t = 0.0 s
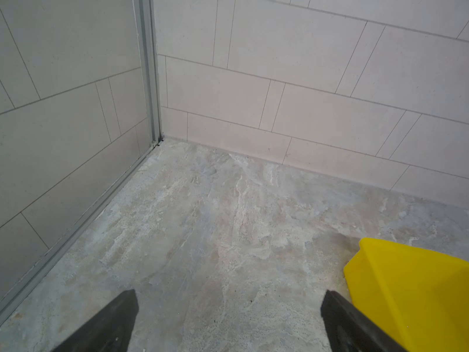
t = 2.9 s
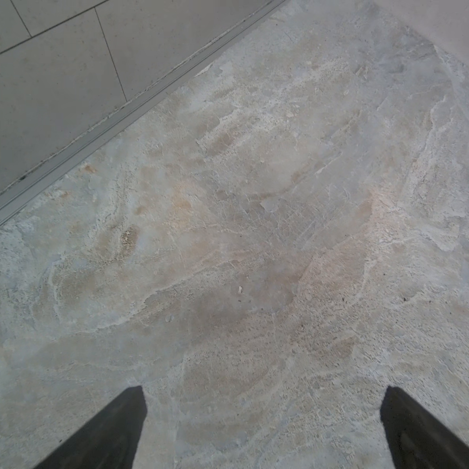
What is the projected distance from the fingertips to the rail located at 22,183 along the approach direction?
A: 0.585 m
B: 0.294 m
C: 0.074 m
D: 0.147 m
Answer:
D
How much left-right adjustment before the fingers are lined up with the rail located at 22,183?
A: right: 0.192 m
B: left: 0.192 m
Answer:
B
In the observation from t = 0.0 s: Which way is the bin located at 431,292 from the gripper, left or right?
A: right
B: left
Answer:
A
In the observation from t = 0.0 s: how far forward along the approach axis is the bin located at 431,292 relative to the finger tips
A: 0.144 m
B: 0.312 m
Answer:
A
